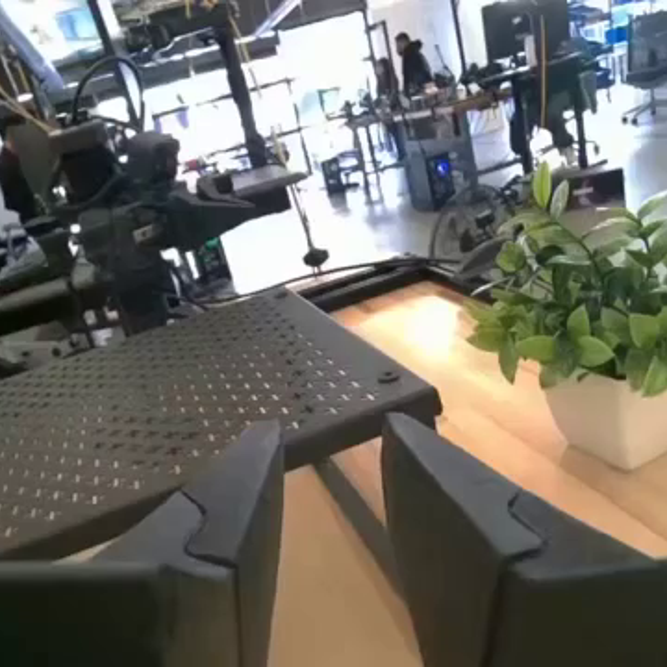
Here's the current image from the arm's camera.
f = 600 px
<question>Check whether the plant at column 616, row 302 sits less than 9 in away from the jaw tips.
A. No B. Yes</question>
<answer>A. No</answer>
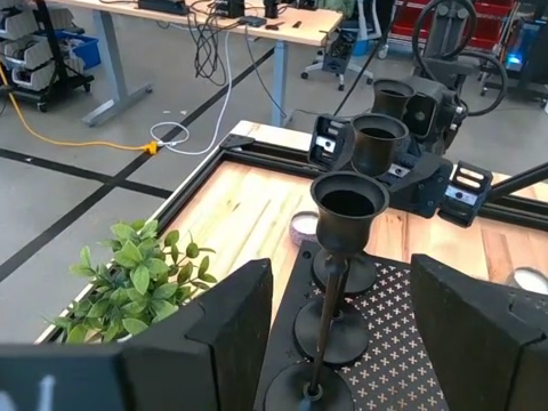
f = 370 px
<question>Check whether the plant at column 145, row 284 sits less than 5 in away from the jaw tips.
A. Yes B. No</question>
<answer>B. No</answer>
